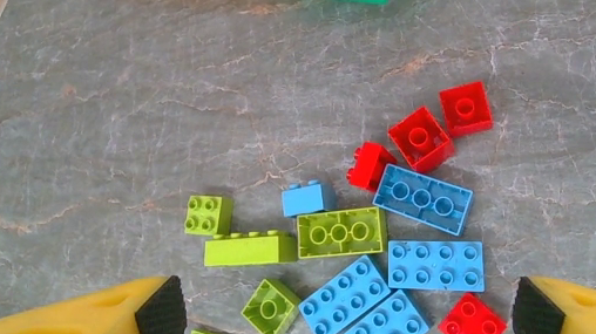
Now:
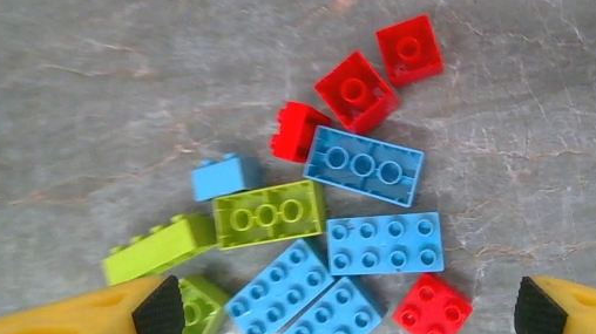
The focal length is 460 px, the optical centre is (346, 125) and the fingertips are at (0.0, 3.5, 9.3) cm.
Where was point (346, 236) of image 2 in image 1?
[404, 255]
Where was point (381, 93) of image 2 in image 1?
[440, 141]
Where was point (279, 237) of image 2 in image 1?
[348, 252]
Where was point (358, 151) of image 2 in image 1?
[418, 187]
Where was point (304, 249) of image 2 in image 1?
[368, 263]
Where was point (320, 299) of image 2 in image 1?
[379, 306]
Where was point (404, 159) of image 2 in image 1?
[455, 197]
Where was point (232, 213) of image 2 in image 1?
[311, 229]
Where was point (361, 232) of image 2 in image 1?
[417, 253]
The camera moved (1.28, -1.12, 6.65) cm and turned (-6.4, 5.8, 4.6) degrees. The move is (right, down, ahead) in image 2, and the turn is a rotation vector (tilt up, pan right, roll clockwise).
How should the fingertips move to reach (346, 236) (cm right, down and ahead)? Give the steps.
Same point in image 1: (404, 255)
Lens distortion: small
Corrected for the turn = (404, 255) rotated by (6.4, -5.8, -4.6) degrees = (364, 197)
Disparity in y = 197 − 236 = -39 px
Pixels from centre = 197 − 125 = 72 px
Depth = (focal length × move down − pixels from centre × move ahead) ÷ disparity = (460 × (-1.12) − 72 × 6.65) ÷ (-39) = (-515.2 − 478.8) ÷ (-39) = -994 ÷ (-39) = 25.5 cm
Right of the camera = (x − centre x) × depth ÷ focal length = (346 − 346) × 25.5 ÷ 460 = 0.0 cm
Down from the camera = (y − centre y) × depth ÷ focal length = (236 − 125) × 25.5 ÷ 460 = 6.2 cm
Offset = (right, down, depth) − fingertips = (0.0, 6.2, 25.5) − (0.0, 3.5, 9.3) = (0.0, 2.7, 16.2) cm
Between the fingers? no
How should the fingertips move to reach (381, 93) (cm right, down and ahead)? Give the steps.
Same point in image 1: (440, 141)
Lens distortion: small, but the parallax is too slight for a reliable depth
Depth ≈ 26.3 cm
Right of the camera = (x − centre x) × depth ÷ focal length = (381 − 346) × 26.3 ÷ 460 = 2.0 cm
Down from the camera = (y − centre y) × depth ÷ focal length = (93 − 125) × 26.3 ÷ 460 = -1.8 cm
Offset = (right, down, depth) − fingertips = (2.0, -1.8, 26.3) − (0.0, 3.5, 9.3) = (2.0, -5.3, 17.0) cm
Between the fingers? no
